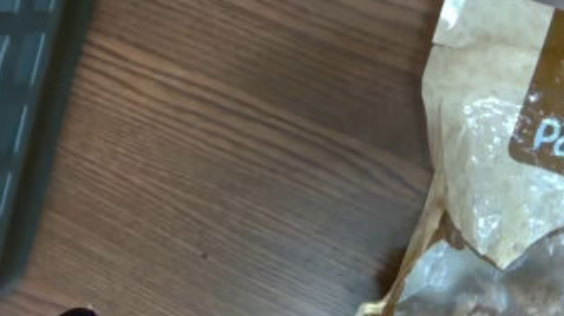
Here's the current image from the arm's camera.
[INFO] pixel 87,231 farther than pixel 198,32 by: 2 inches
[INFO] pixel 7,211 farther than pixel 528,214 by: 3 inches
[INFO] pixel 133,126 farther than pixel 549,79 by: 5 inches
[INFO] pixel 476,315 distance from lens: 9 inches
